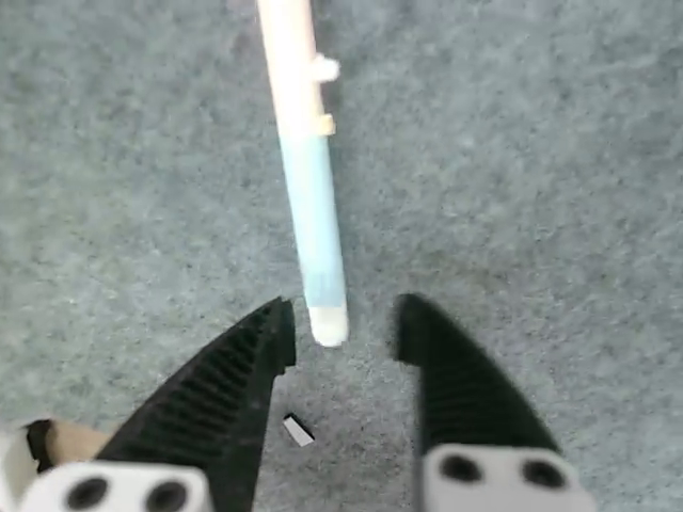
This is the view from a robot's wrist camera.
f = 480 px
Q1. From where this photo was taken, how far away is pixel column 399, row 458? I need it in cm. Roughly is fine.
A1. around 18cm

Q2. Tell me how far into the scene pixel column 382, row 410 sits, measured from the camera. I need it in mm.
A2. around 168mm

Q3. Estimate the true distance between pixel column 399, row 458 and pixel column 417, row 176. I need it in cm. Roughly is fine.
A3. around 10cm

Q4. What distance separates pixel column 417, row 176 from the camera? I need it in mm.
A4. around 136mm

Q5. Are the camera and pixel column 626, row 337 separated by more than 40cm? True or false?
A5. false

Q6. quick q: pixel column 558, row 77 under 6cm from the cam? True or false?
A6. false

